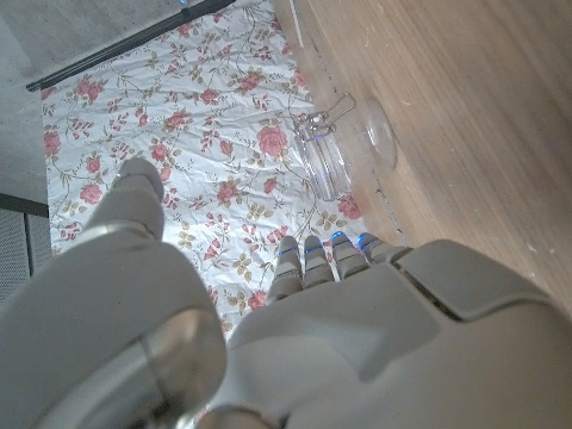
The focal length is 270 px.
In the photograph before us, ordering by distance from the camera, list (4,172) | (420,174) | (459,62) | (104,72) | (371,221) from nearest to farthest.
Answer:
(459,62), (420,174), (371,221), (104,72), (4,172)

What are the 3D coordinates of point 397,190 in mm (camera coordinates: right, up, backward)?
(129, 26, -299)

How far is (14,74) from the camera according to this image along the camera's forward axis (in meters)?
1.00

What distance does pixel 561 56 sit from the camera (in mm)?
84

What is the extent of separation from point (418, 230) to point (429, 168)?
3.78 inches

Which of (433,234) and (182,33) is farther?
(182,33)

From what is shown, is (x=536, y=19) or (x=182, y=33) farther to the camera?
(x=182, y=33)

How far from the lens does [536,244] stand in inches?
4.84

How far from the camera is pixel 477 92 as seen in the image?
12.7 cm

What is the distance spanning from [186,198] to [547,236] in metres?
0.74

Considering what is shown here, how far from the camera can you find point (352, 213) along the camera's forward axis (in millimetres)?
628

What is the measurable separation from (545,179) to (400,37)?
12.5 cm

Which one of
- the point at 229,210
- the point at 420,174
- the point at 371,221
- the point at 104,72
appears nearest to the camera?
the point at 420,174

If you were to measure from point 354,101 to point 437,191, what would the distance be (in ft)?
0.58

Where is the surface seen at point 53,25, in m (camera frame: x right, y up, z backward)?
(-0.721, 0.540, -0.911)

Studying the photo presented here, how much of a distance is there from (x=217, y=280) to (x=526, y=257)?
1.988 ft

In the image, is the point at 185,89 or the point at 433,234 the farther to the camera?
the point at 185,89

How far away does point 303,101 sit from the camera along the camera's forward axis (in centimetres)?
73.1

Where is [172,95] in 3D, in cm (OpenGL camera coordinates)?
(-33.8, 32.7, -84.2)

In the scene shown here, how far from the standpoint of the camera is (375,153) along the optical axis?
300 millimetres

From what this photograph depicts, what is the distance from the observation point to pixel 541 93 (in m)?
0.10

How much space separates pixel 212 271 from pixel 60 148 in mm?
642

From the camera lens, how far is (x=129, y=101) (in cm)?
87.4
